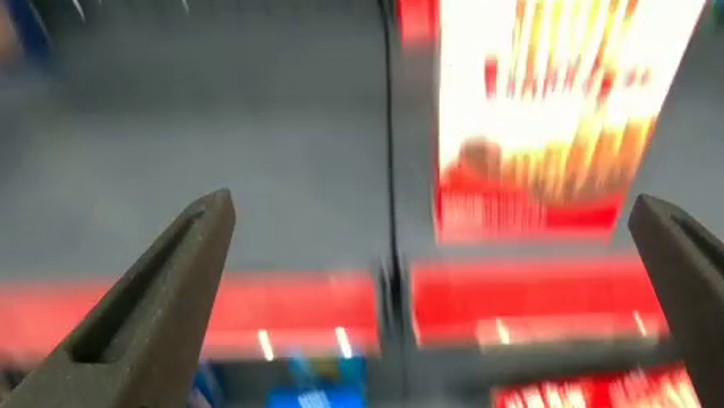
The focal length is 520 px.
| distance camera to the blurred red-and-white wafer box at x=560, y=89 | 8 in |
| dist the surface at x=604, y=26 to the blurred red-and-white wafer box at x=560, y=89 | 1 in |
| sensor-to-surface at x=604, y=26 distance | 7 in |
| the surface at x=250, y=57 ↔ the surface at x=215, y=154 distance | 5 in |
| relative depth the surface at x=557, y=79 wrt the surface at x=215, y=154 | -6 in |
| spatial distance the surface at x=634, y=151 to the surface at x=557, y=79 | 2 in |
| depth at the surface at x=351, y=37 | 18 in |
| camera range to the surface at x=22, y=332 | 12 in |
